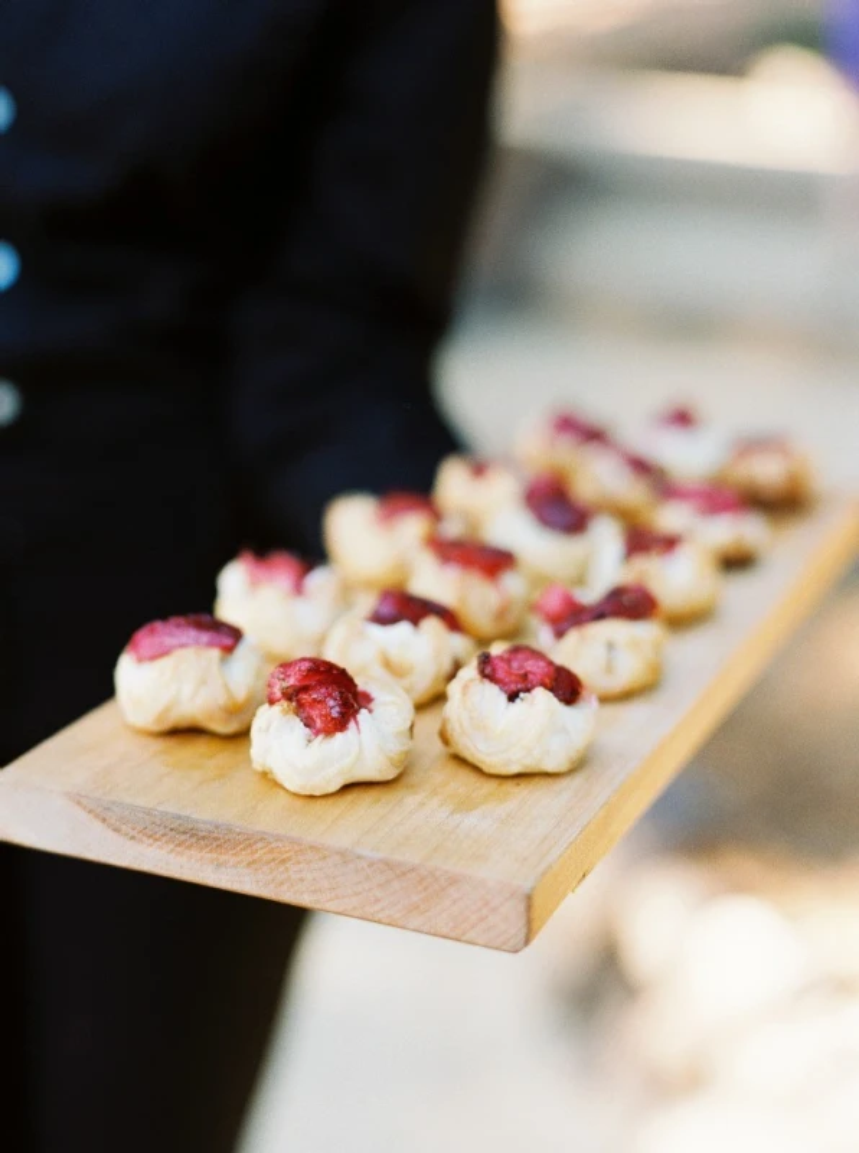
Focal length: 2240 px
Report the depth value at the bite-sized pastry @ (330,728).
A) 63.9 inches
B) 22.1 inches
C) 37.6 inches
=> B) 22.1 inches
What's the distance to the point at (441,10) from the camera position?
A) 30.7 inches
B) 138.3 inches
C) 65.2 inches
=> A) 30.7 inches
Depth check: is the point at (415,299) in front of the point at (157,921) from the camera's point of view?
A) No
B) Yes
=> A) No
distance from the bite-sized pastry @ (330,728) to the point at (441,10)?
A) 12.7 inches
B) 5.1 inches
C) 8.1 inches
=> A) 12.7 inches
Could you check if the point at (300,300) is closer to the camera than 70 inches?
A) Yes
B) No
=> A) Yes
